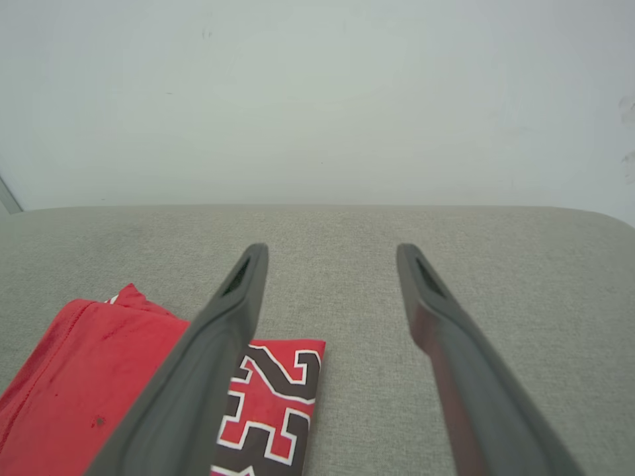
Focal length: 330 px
depth separation the garment at [97, 390] to point [53, 309]: 4.7 inches
point [582, 315] depth from viewpoint: 11.4 inches
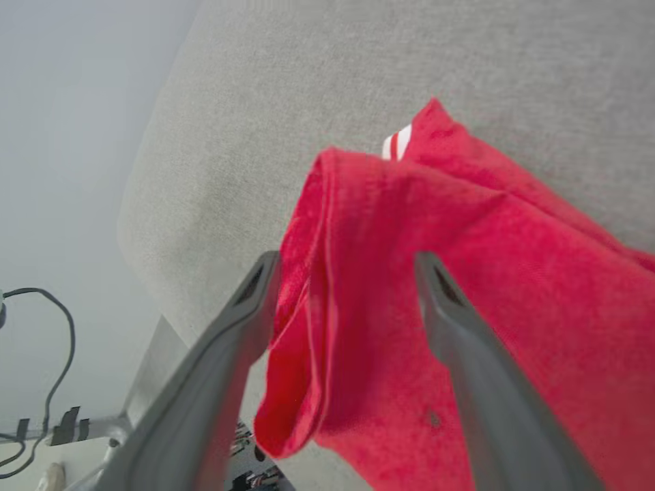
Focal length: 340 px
depth separation point [630, 76] to point [316, 93]: 4.7 inches
point [306, 107] depth from viewpoint: 9.9 inches
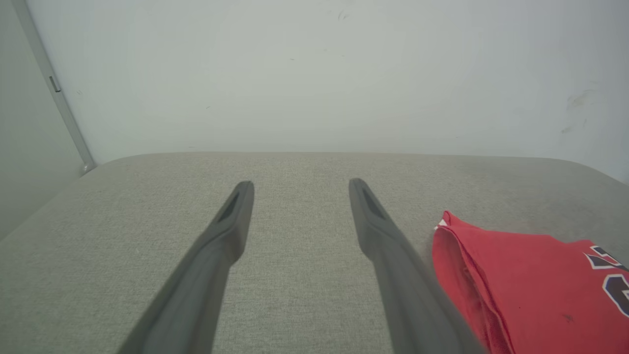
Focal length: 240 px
depth separation point [364, 236] to point [176, 118]: 21.3 inches
the garment at [530, 280] depth from viewpoint: 8.4 inches
